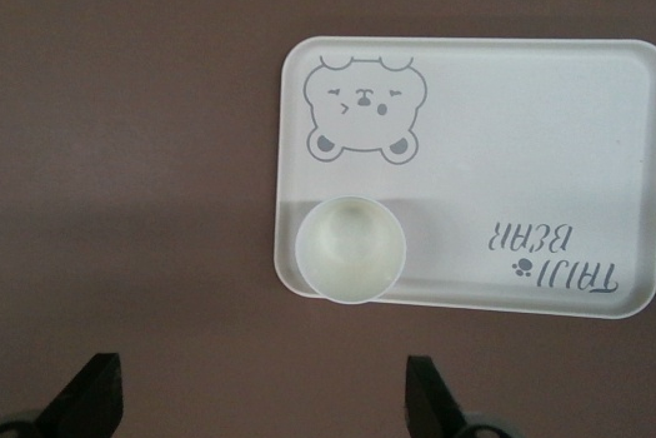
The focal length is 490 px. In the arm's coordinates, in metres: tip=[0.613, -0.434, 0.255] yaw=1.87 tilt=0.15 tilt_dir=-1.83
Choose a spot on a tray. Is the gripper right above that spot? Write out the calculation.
Tray: at (512, 154)
Going straight down, the gripper lands at: (318, 269)
Error right in the image ≈ 0.161 m
Error up in the image ≈ 0.092 m
Image right, in the arm's axes = (cos(yaw), sin(yaw)) = (cos(1.87), sin(1.87)) = (-0.295, 0.956)
Image up, in the arm's axes = (-sin(yaw), cos(yaw)) = (-0.956, -0.295)
Move = error right * image right + error up * image up = 0.161 * (-0.295, 0.956) + 0.092 * (-0.956, -0.295) = (-0.135, 0.127) m
Target = tip + move = (0.613, -0.434) + (-0.135, 0.127) = (0.478, -0.307) m
Length of the move = sqrt((-0.135)^2 + 0.127^2) = 0.185 m
Lined up (within 0.02 m)? 0.185 >= 0.02, so no
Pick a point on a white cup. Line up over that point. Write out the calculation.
White cup: at (349, 239)
Going straight down, the gripper lands at: (318, 269)
Error right in the image ≈ 0.026 m
Error up in the image ≈ 0.022 m
Image right, in the arm's axes = (cos(yaw), sin(yaw)) = (cos(1.87), sin(1.87)) = (-0.295, 0.956)
Image up, in the arm's axes = (-sin(yaw), cos(yaw)) = (-0.956, -0.295)
Move = error right * image right + error up * image up = 0.026 * (-0.295, 0.956) + 0.022 * (-0.956, -0.295) = (-0.029, 0.018) m
Target = tip + move = (0.613, -0.434) + (-0.029, 0.018) = (0.584, -0.416) m
Length of the move = sqrt((-0.029)^2 + 0.018^2) = 0.034 m
Lined up already (within 0.02 m)? 0.034 >= 0.02, so no
